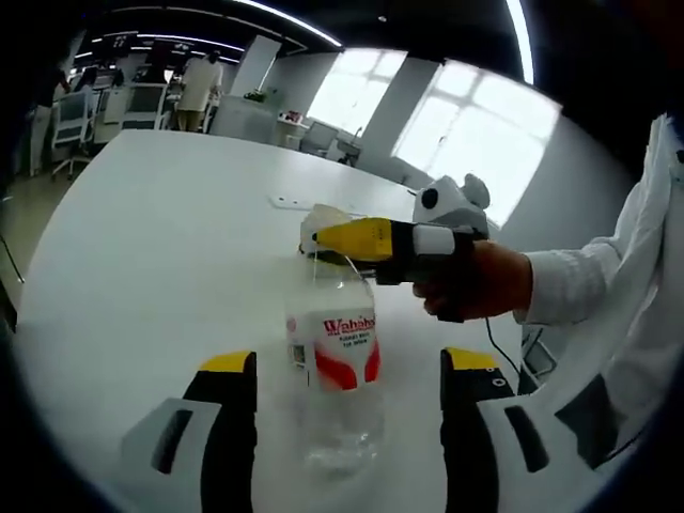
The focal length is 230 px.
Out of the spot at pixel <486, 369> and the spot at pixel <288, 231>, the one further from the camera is the spot at pixel <288, 231>.
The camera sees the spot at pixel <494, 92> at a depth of 178 centimetres.
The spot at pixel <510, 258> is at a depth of 18 centimetres.
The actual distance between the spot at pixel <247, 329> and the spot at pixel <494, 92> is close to 320 centimetres.
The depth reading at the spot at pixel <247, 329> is 19 centimetres.
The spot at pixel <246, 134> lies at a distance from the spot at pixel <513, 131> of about 267 centimetres.
